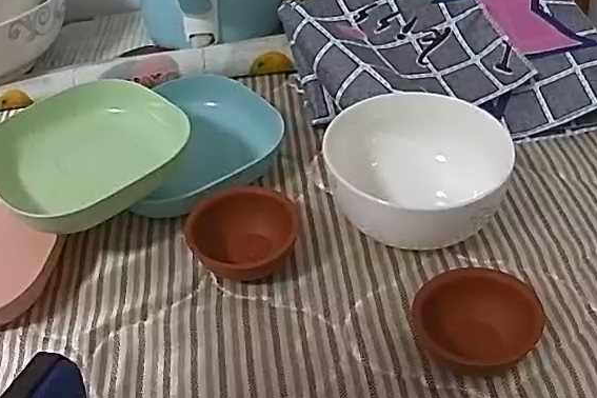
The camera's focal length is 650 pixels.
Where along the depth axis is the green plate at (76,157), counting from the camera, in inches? Somewhere near 17.4 in.
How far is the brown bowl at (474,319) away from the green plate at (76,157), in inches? Just about 11.8 in.
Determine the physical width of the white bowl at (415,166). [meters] My estimate is 0.118 m.
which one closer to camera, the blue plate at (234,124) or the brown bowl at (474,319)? The brown bowl, it seems.
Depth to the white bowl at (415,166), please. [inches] Roughly 17.8 in from the viewpoint.
